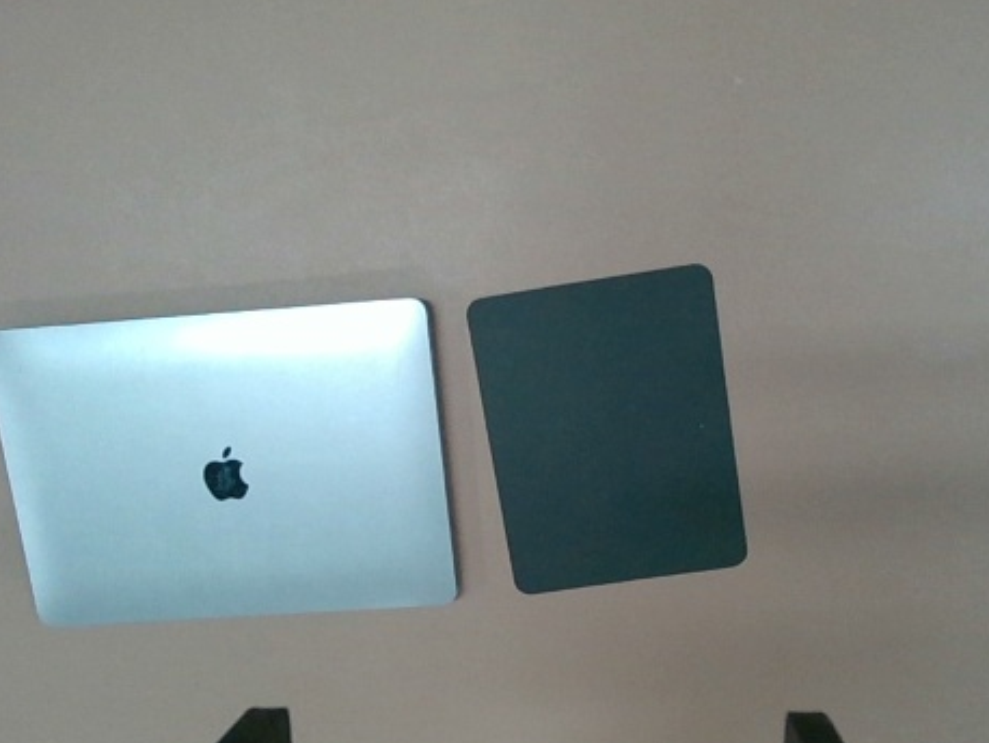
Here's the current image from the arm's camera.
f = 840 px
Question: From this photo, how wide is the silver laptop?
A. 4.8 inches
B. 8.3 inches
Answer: B

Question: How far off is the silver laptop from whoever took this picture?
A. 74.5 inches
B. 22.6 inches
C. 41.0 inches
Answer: B

